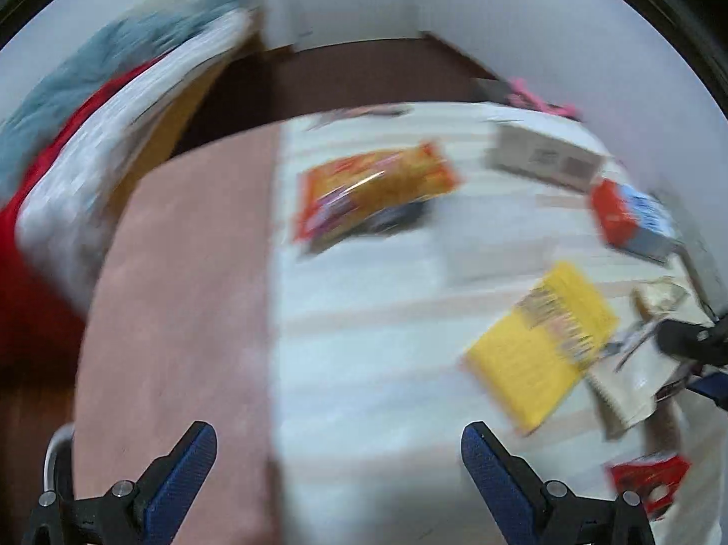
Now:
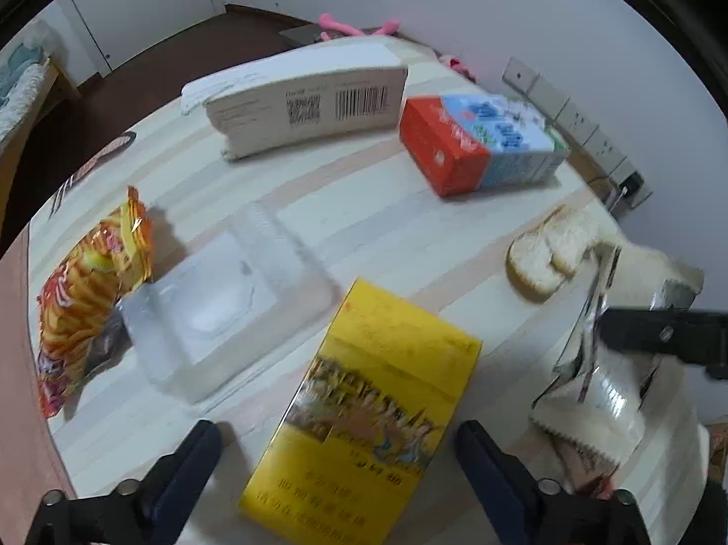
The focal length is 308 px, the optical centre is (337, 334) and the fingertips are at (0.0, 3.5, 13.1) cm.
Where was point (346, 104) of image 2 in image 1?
[567, 165]
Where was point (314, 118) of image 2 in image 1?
[545, 164]
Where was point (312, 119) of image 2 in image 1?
[543, 164]
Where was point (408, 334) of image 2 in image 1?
[589, 297]
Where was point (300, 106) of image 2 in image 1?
[543, 153]
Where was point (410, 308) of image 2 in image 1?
[587, 288]
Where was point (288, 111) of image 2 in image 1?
[536, 153]
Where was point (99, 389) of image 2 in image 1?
[362, 246]
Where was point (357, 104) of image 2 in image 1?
[571, 167]
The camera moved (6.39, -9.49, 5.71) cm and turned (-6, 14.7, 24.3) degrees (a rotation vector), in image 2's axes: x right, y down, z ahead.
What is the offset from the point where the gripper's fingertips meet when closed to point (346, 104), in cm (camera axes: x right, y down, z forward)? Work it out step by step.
Same point in image 1: (567, 165)
Lens distortion: too large to triangulate
Depth by eye ≈ 13.5 cm
Right of the camera ≈ 0.5 cm
Down from the camera ≈ -12.7 cm
Offset = (right, down, depth) − fingertips = (0.5, -12.7, 13.5) − (0.0, 3.5, 13.1) = (0.5, -16.2, 0.4) cm
Between the fingers? no
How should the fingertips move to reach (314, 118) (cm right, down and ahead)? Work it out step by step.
Same point in image 1: (545, 164)
Lens distortion: too large to triangulate
Depth by eye ≈ 14.0 cm
Right of the camera ≈ -1.3 cm
Down from the camera ≈ -12.0 cm
Offset = (right, down, depth) − fingertips = (-1.3, -12.0, 14.0) − (0.0, 3.5, 13.1) = (-1.3, -15.5, 0.9) cm
Between the fingers? no
